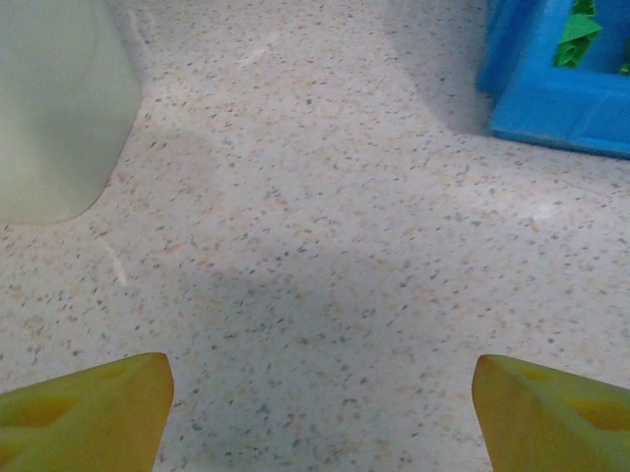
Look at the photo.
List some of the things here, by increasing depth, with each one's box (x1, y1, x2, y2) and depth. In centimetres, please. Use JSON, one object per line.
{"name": "white plastic container", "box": [0, 0, 142, 223], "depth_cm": 18.4}
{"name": "blue plastic basket", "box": [477, 0, 630, 158], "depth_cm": 18.4}
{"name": "green object", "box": [554, 0, 601, 68], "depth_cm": 23.5}

